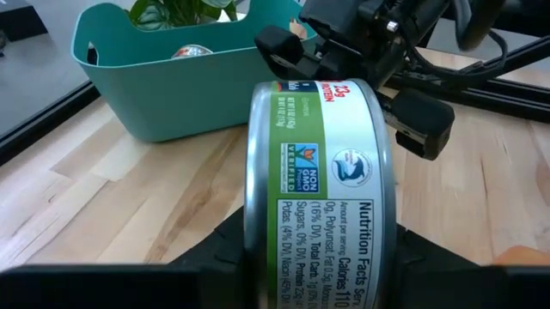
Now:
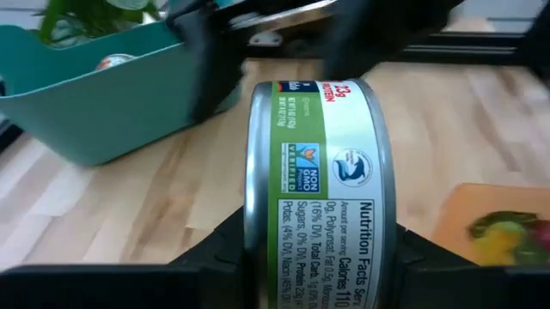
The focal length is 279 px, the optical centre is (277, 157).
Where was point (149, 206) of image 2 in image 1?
[193, 191]
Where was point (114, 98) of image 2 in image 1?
[186, 85]
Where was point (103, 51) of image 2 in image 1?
[182, 39]
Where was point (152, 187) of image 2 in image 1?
[198, 174]
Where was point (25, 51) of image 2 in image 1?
[117, 29]
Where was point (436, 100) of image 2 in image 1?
[495, 151]
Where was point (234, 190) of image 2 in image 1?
hidden
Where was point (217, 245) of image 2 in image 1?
on the gripper
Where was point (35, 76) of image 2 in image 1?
[119, 52]
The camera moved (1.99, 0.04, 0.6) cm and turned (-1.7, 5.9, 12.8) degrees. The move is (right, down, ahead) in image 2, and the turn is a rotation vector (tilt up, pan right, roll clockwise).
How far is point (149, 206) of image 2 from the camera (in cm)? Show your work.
Same point in image 1: (193, 191)
Lens distortion: small
Without the rotation = (193, 191) rotated by (1.7, -5.9, -12.8) degrees = (170, 205)
Shift in x = 170 - 149 = 21 px
Pixels from centre = 170 - 277 = -107 px
Depth = (focal length * move right - pixels from centre * move ahead) / shift = (279 * 1.99 - (-107) * 0.6) / 21 = (555.21 - (-64.2)) / 21 = 619.41 / 21 = 29.5 cm
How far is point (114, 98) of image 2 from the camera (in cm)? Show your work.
Same point in image 1: (186, 85)
Lens distortion: small
Without the rotation = (186, 85) rotated by (1.7, -5.9, -12.8) degrees = (137, 99)
Shift in x = 137 - 114 = 23 px
Pixels from centre = 137 - 277 = -140 px
Depth = (focal length * move right - pixels from centre * move ahead) / shift = (279 * 1.99 - (-140) * 0.6) / 23 = (555.21 - (-84)) / 23 = 639.21 / 23 = 27.8 cm
